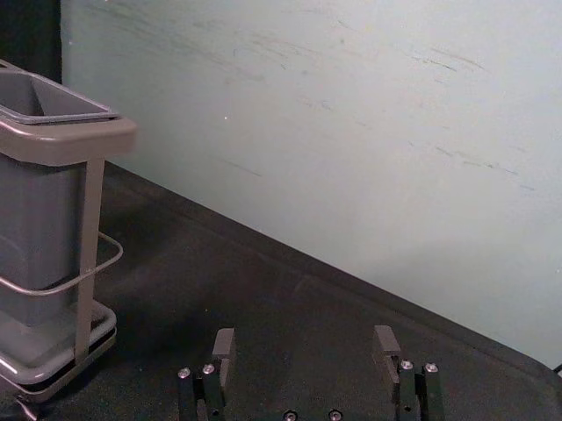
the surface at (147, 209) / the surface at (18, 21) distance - 61.0 centimeters
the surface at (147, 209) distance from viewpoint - 42.2 centimeters
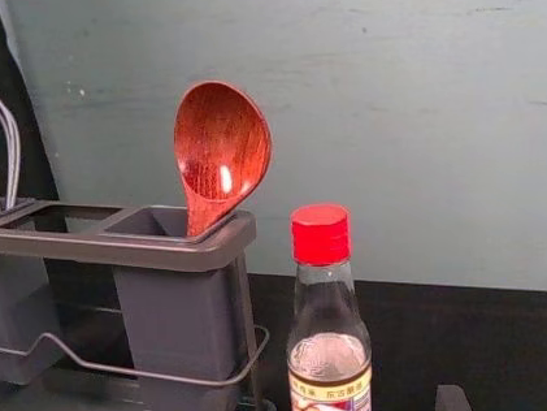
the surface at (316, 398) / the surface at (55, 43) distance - 83.5 centimeters
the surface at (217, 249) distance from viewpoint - 26.0 centimeters
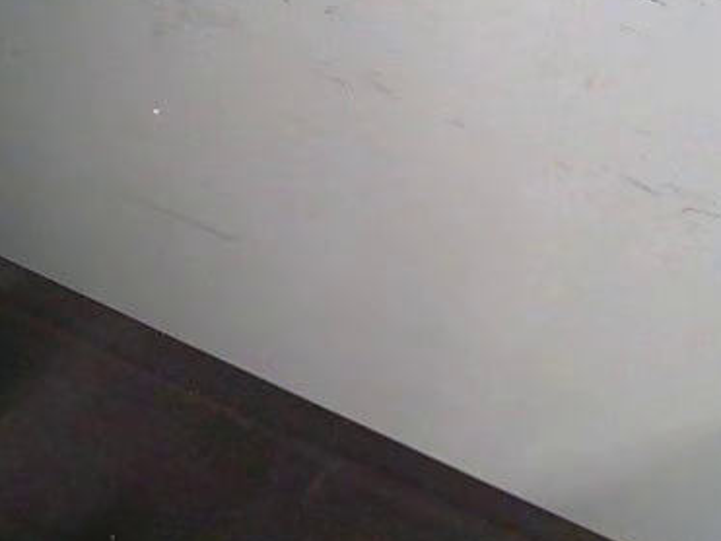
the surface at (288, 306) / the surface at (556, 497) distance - 32.1 centimeters
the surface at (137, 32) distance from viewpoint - 70.0 centimeters
